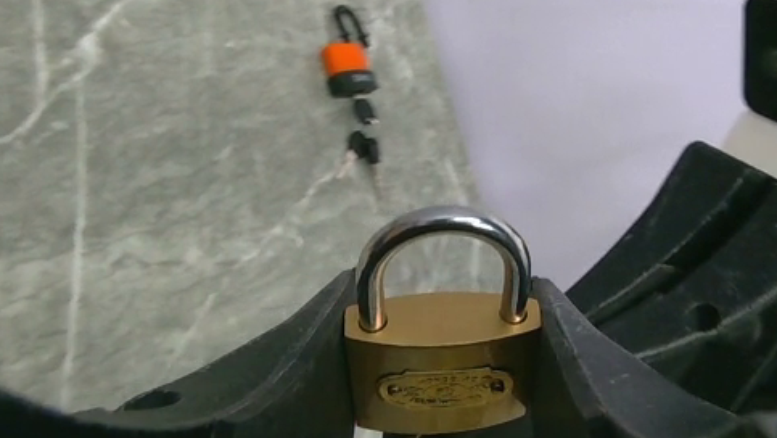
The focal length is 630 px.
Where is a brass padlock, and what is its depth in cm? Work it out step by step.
Position in the image: (441, 359)
Opposite edges: (345, 320), (539, 320)
Size in the image = 539 − 345 = 194 px
Physical size ≈ 3.6 cm
Distance = focal length × physical size ÷ size in the image = 630 × 3.6 ÷ 194 = 11.7 cm
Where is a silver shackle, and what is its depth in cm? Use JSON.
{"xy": [441, 219], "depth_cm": 11.1}
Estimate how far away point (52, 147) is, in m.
0.350
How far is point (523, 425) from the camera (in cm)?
14.8
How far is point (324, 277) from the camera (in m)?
0.495
